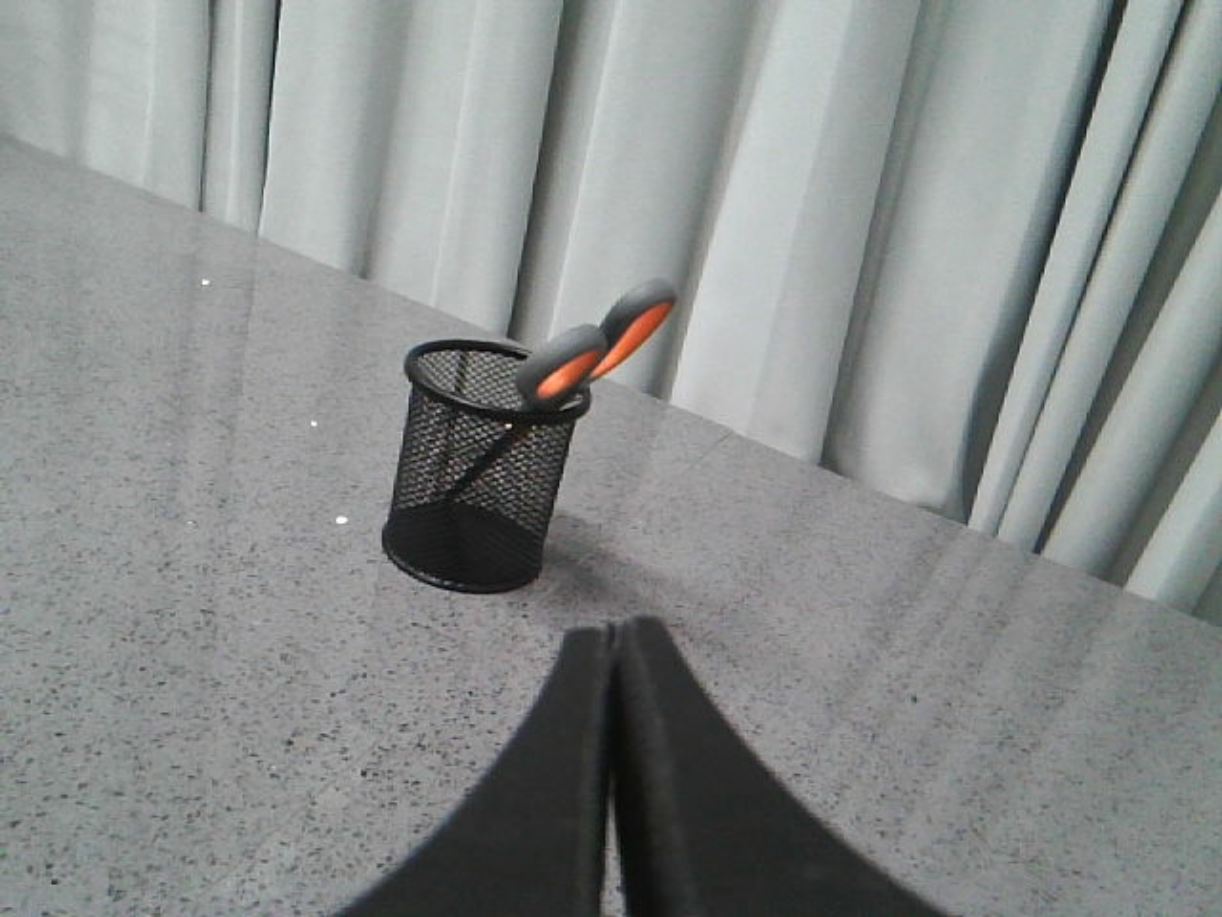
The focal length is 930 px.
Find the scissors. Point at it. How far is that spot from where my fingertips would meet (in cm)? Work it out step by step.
Where the fingertips would meet: pixel (623, 692), depth: about 11.7 cm
Scissors: pixel (587, 352), depth: about 37.6 cm
Forward = object depth - fingertip depth = 37.6 - 11.7 = 25.9 cm
Right of the fingertips: about -1.3 cm
Down from the fingertips: about -6.6 cm
Total distance = sqrt(forward^2 + right^2 + down^2) = sqrt(25.9^2 + (-1.3)^2 + (-6.6)^2) = 26.8 cm
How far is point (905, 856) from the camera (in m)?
0.36
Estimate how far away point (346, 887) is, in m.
0.29
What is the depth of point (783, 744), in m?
0.40
